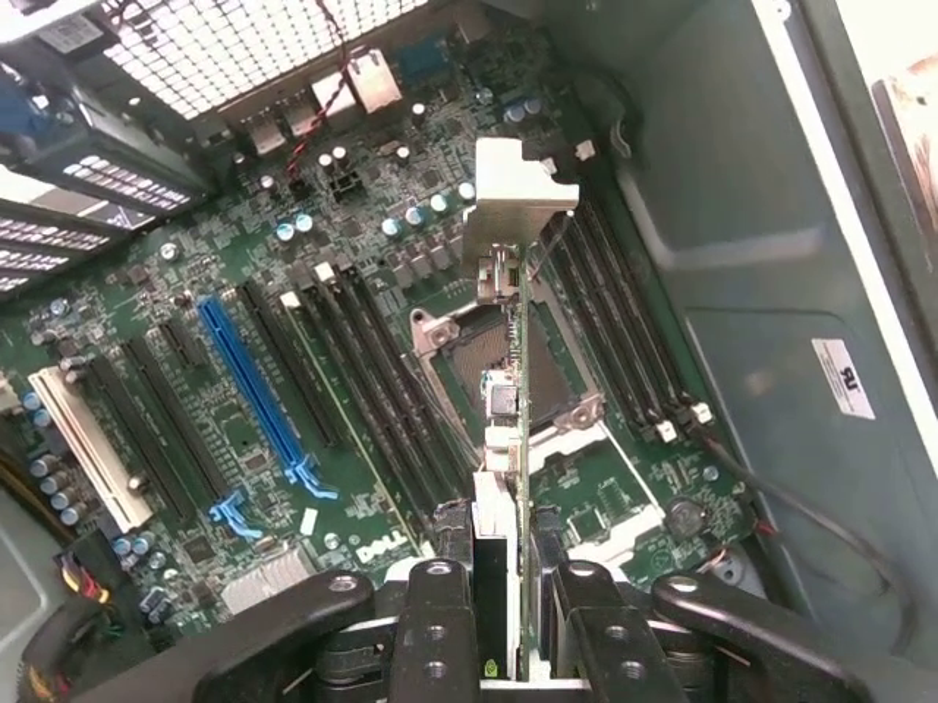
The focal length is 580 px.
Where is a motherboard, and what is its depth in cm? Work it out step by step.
Location: (258, 391)
Opposite edges: (59, 512), (650, 266)
Apparent size = sqrt((650 - 59)^2 + (512 - 266)^2) = 640 px
Physical size: about 32.0 cm
Distance = focal length * physical size / apparent size = 580 * 32.0 / 640 = 29.0 cm
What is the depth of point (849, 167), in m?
0.15
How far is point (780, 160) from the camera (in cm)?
17.9
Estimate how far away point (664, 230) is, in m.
0.28
